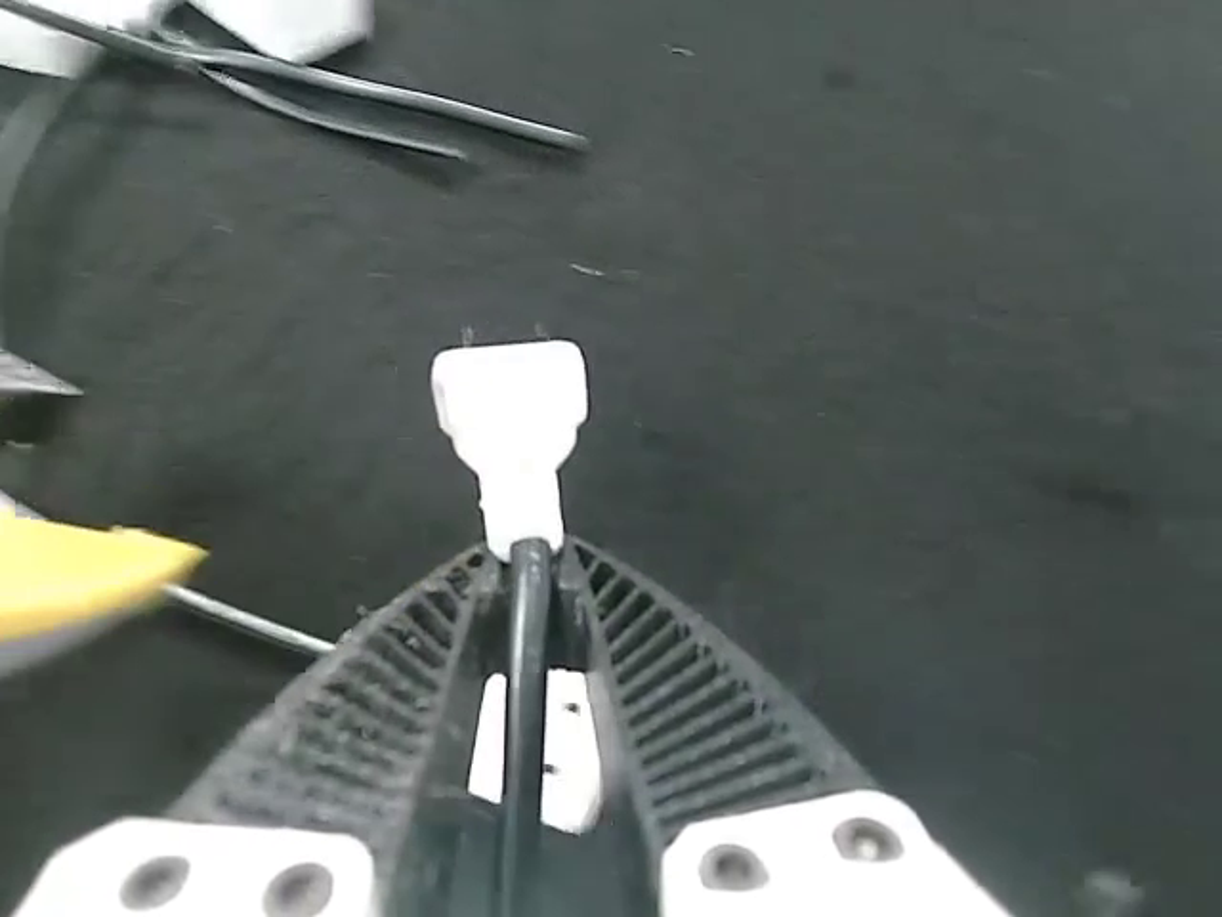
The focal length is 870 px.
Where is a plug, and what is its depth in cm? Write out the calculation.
Location: (510, 402)
Opposite edges: (506, 346), (521, 539)
Size in the image = sqrt((521 - 506)^2 + (539 - 346)^2) = 194 px
True size ≈ 2.8 cm
Depth = focal length * true size / size in the image = 870 * 2.8 / 194 = 12.6 cm
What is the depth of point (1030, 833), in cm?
18.3
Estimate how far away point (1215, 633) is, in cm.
20.5
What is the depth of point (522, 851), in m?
0.110
